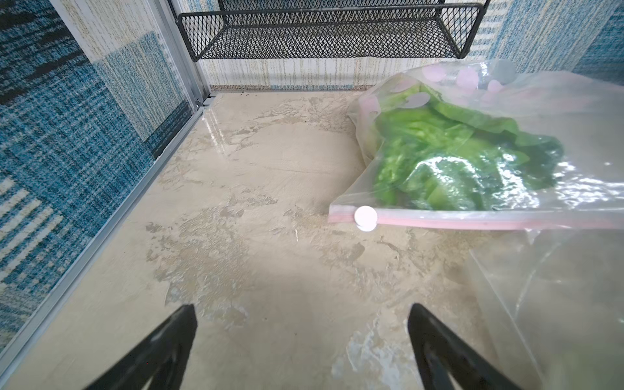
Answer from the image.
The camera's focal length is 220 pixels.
Q1. how much to nudge the hand left or right for the pink-zip bag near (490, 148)
[A] left by 125 millimeters
[B] right by 125 millimeters
A1. [B]

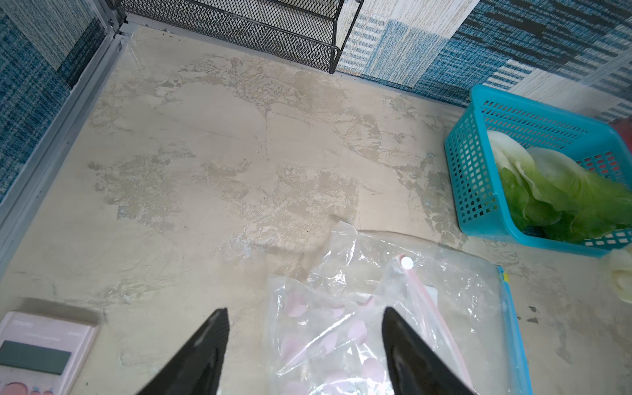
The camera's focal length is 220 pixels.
Q2. how much to nudge the hand left or right for the pink calculator
[A] right by 262 millimeters
[B] left by 262 millimeters
A2. [B]

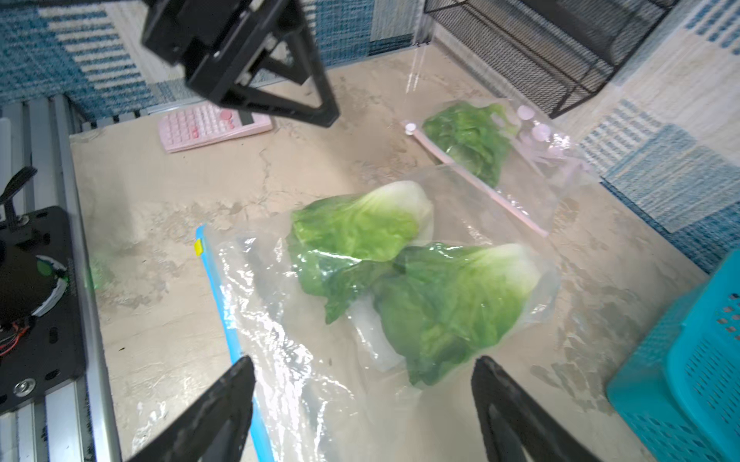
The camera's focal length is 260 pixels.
Q3. how much to nudge the hand left or right for the pink calculator
[A] right by 256 millimeters
[B] left by 256 millimeters
A3. [B]

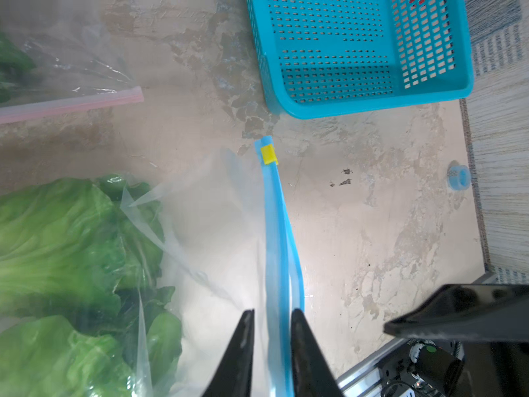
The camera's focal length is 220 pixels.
Q4. how much to nudge the hand left or right for the teal basket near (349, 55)
[A] right by 132 millimeters
[B] left by 132 millimeters
A4. [A]

